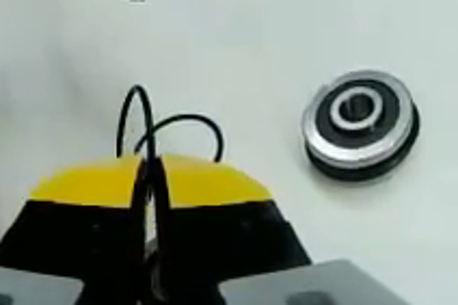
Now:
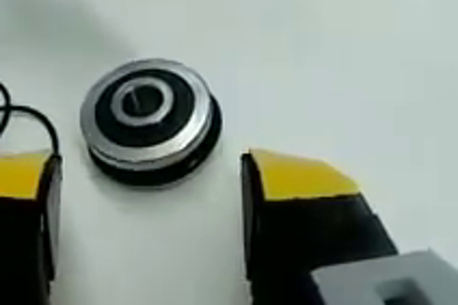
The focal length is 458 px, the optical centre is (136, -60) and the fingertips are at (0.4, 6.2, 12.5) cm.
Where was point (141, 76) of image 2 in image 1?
[354, 86]
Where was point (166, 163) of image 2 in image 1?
[376, 161]
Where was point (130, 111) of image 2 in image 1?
[346, 116]
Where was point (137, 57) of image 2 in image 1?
[329, 73]
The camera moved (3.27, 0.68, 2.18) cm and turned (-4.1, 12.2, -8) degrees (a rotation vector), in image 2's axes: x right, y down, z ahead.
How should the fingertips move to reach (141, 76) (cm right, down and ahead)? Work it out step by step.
In image 1: (354, 86)
Lens distortion: too large to triangulate
Estimated depth: about 14.3 cm
Right of the camera: about 0.1 cm
Down from the camera: about 4.4 cm
Offset = (right, down, depth) - fingertips = (0.1, 4.4, 14.3) - (0.4, 6.2, 12.5) = (-0.3, -1.8, 1.8) cm
Between the fingers? no
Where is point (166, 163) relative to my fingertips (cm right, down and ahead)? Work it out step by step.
In image 1: (376, 161)
Lens distortion: too large to triangulate
Estimated depth: about 11.8 cm
Right of the camera: about 0.8 cm
Down from the camera: about 6.3 cm
Offset = (right, down, depth) - fingertips = (0.8, 6.3, 11.8) - (0.4, 6.2, 12.5) = (0.4, 0.1, -0.7) cm
Between the fingers? yes
